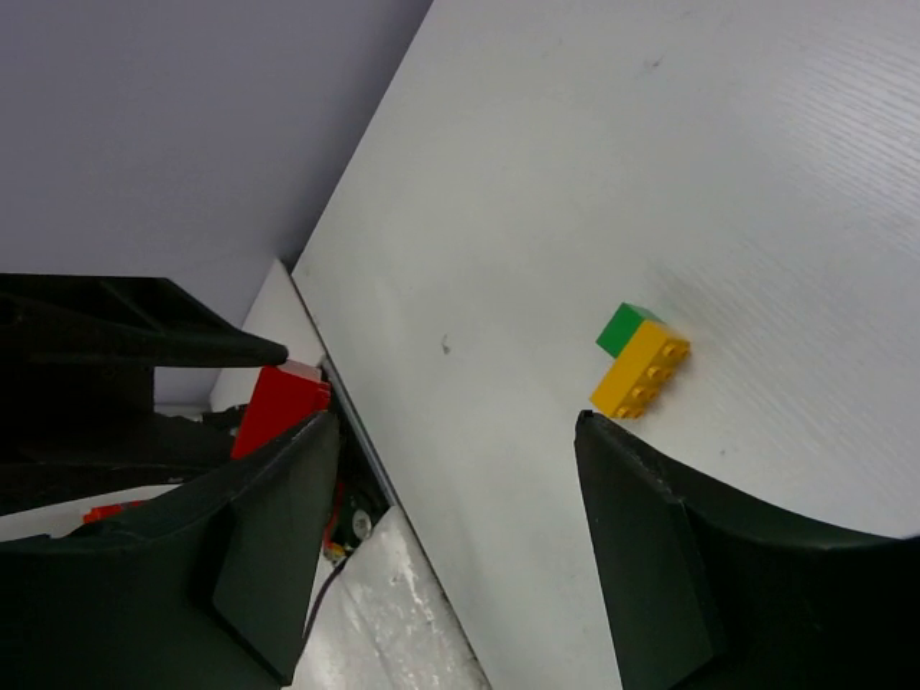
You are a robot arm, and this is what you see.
Compared with the green brick seen at (627, 319), the jaws are further to the left in the image.
To line up with the gripper, the yellow lego seen at (653, 352) should be shifted sideways, as seen in the image, to the left.
